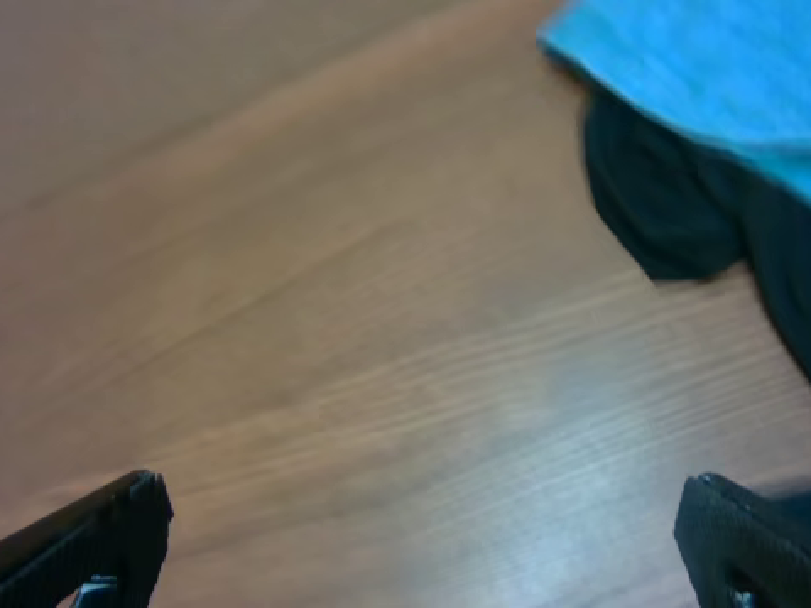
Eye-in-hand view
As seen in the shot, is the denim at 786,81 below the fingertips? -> No.
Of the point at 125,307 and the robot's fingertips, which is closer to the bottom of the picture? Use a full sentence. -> The robot's fingertips are nearer the bottom of the picture than the point at 125,307.
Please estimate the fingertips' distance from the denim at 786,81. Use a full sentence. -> The denim at 786,81 sits 14.3 inches from the gripper's fingertips.
